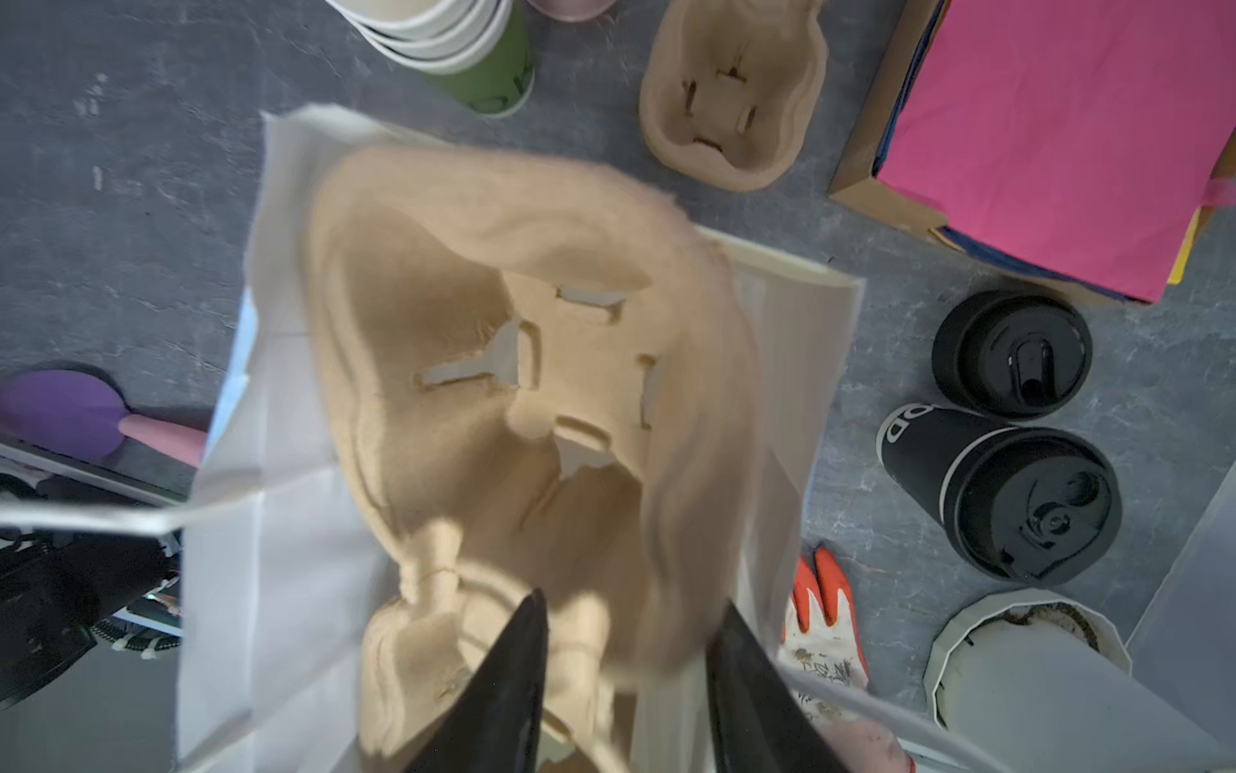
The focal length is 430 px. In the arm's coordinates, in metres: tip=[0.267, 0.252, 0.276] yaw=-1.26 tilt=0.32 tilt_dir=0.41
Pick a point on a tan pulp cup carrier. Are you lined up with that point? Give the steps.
Tan pulp cup carrier: pixel (740, 55)
Spot straight below the gripper: (630, 387)
Error right in the image ≈ 0.072 m
Error up in the image ≈ 0.216 m
Image right, in the arm's axes = (cos(yaw), sin(yaw)) = (cos(-1.26), sin(-1.26)) = (0.306, -0.952)
Image up, in the arm's axes = (-sin(yaw), cos(yaw)) = (0.952, 0.306)
Move = error right · image right + error up · image up = 0.072 · (0.306, -0.952) + 0.216 · (0.952, 0.306) = (0.228, -0.002) m
New position = tip + move = (0.267, 0.252) + (0.228, -0.002) = (0.495, 0.250) m
Distance to move = √(0.228² + (-0.002)²) = 0.228 m
Lined up (within 0.02 m)? 0.228 ≥ 0.02, so no
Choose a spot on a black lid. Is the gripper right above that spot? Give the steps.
Black lid: pixel (1014, 350)
Spot straight below the gripper: (630, 387)
Error right in the image ≈ 0.268 m
Error up in the image ≈ 0.034 m
Image right, in the arm's axes = (cos(yaw), sin(yaw)) = (cos(-1.26), sin(-1.26)) = (0.306, -0.952)
Image up, in the arm's axes = (-sin(yaw), cos(yaw)) = (0.952, 0.306)
Move = error right · image right + error up · image up = 0.268 · (0.306, -0.952) + 0.034 · (0.952, 0.306) = (0.114, -0.245) m
New position = tip + move = (0.267, 0.252) + (0.114, -0.245) = (0.381, 0.007) m
Distance to move = √(0.114² + (-0.245)²) = 0.270 m
Lined up (within 0.02 m)? 0.270 ≥ 0.02, so no
